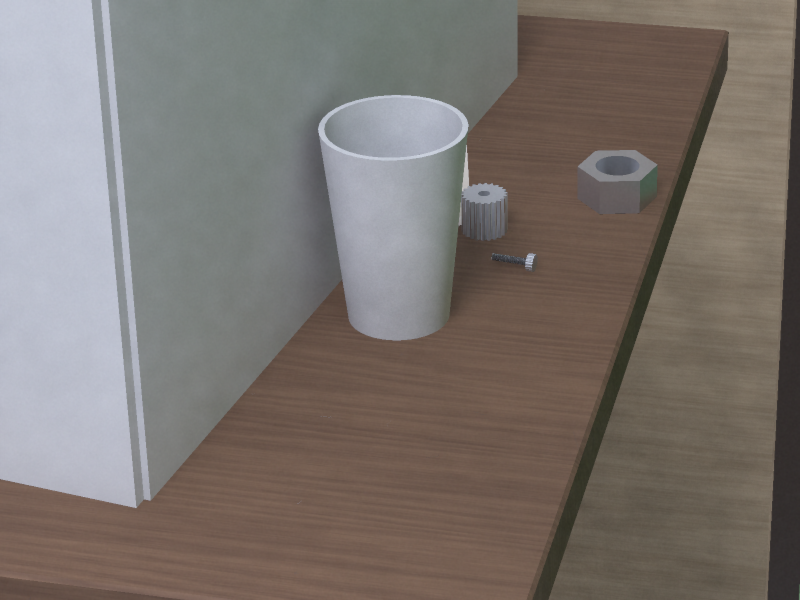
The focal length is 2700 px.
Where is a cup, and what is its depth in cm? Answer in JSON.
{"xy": [395, 209], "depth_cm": 133.2}
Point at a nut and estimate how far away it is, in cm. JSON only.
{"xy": [617, 182], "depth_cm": 148.3}
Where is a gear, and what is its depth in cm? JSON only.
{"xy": [484, 211], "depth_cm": 146.2}
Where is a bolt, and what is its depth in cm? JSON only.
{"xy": [527, 261], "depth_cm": 143.3}
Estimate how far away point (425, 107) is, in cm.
137.6
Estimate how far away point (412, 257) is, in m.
1.35
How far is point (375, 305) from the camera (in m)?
1.37
